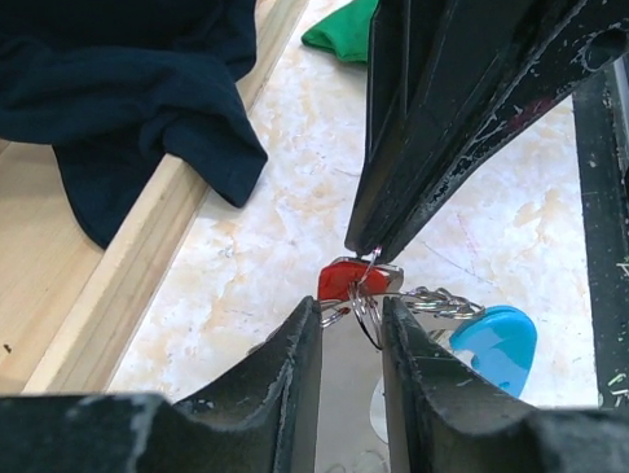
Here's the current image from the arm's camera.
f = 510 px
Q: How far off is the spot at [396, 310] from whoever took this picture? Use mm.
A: Roughly 133 mm from the viewpoint.
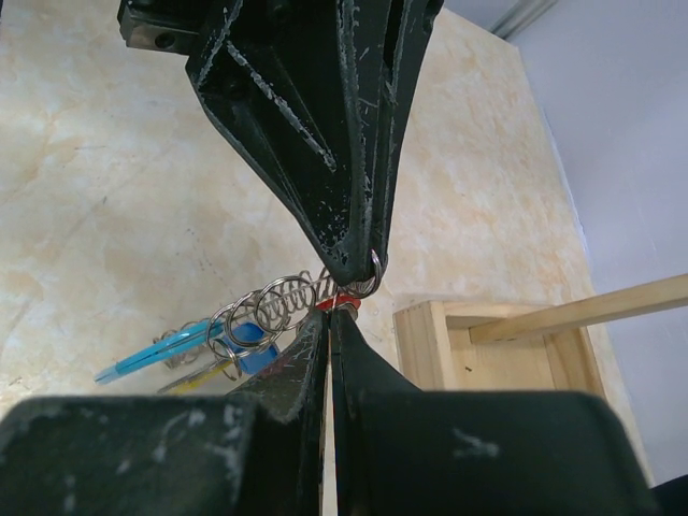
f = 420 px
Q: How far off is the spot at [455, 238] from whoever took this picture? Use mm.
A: Roughly 480 mm from the viewpoint.
